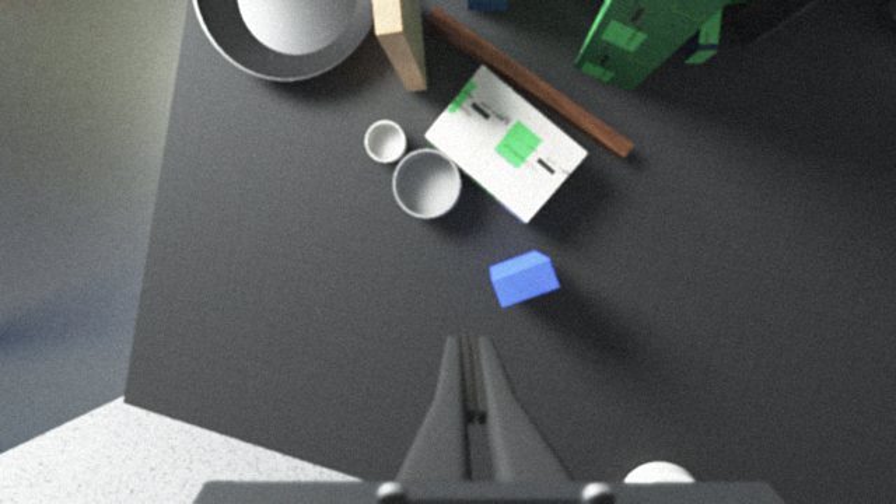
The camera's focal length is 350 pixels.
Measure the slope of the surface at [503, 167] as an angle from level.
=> ~0°
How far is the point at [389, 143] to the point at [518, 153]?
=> ~0.146 m
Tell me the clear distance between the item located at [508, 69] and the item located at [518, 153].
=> ~0.013 m
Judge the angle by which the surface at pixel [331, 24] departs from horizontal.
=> ~0°
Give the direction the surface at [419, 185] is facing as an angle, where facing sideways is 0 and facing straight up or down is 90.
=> ~90°
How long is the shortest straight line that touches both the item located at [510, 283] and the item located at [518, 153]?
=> ~0.034 m
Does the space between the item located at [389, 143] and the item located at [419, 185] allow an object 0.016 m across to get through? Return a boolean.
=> False
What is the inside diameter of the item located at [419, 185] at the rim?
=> ~0.069 m
